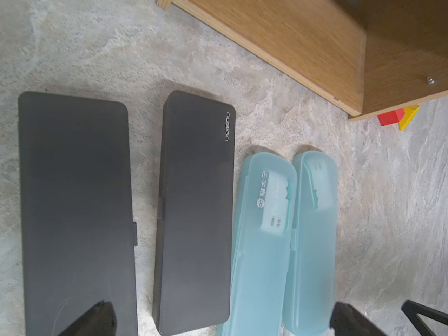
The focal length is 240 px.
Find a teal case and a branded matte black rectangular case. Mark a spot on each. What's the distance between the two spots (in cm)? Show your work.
Teal case: pixel (309, 287), depth ≈ 28.7 cm
Branded matte black rectangular case: pixel (192, 270), depth ≈ 20.6 cm
Offset in the image plane ≈ 14.0 cm
Depth offset = 28.7 - 20.6 = 8.1 cm
Straight-line distance = sqrt(offset in the image plane^2 + depth offset^2) = sqrt(14.0^2 + 8.1^2) = 16.2 cm
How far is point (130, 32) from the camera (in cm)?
21.2
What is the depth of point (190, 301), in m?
0.203
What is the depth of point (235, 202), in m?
0.261
